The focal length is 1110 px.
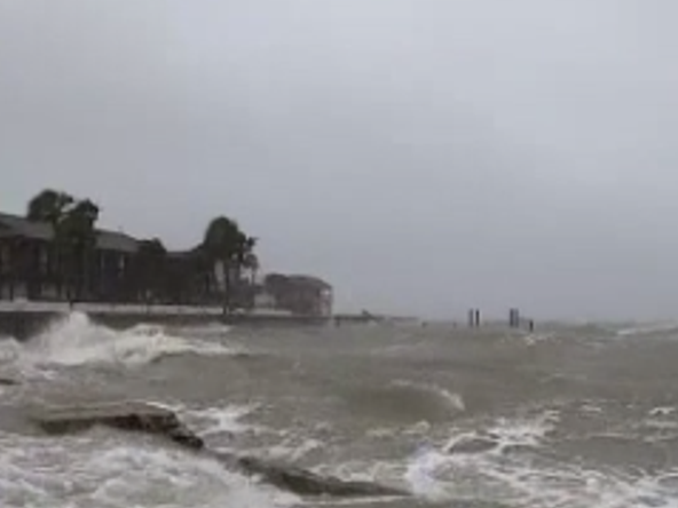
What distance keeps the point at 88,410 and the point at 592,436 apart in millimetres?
6958

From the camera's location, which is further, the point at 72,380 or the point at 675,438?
the point at 72,380

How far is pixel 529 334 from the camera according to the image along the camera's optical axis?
159ft

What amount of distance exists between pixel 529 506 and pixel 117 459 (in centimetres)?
447

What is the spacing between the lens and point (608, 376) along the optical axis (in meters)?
25.4

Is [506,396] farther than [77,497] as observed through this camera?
Yes

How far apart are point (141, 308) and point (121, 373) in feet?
136

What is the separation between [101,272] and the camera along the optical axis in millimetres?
71559

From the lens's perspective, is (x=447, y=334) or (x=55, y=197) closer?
(x=447, y=334)

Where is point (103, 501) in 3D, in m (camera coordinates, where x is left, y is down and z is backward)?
(2.11, 2.22, -9.83)

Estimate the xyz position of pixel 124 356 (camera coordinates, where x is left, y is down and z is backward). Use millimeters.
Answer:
(6179, 2960, -31788)

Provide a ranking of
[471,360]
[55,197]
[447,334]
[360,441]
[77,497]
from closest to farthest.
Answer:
1. [77,497]
2. [360,441]
3. [471,360]
4. [447,334]
5. [55,197]

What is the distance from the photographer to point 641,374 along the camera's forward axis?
2587 cm

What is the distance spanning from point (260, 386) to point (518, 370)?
7240 mm

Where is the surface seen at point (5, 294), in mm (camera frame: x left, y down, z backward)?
(19364, 2386, -64356)

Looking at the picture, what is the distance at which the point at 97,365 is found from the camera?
28.6 metres

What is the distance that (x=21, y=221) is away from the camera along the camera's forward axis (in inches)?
2703

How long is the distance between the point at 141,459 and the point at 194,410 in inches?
238

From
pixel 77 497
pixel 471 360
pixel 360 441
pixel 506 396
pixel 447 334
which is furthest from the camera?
pixel 447 334

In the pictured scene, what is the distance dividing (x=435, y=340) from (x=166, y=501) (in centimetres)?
3918

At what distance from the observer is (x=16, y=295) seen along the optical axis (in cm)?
6453

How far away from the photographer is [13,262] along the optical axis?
6551 centimetres

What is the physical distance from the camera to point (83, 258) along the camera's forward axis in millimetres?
67356
